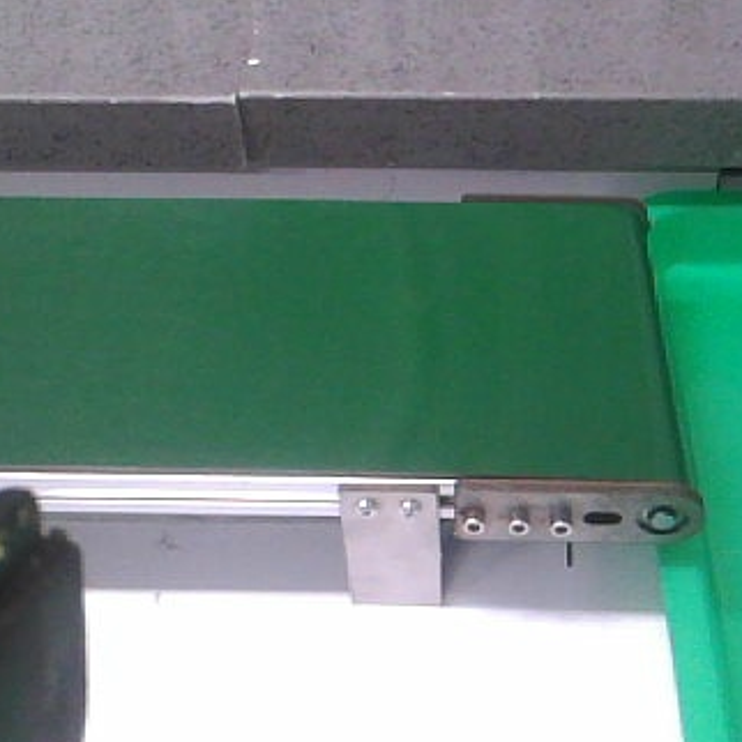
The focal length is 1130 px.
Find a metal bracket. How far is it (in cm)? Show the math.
Position in the image: (388, 524)
Endpoints: (346, 546), (441, 546)
Apparent span = 441 - 346 = 95 px
True span ≈ 3.3 cm
Distance from the camera = focal length · true span / apparent span = 1130 · 3.3 / 95 = 39.3 cm
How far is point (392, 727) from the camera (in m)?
0.39
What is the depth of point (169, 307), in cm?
44.2
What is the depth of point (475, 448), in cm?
38.5
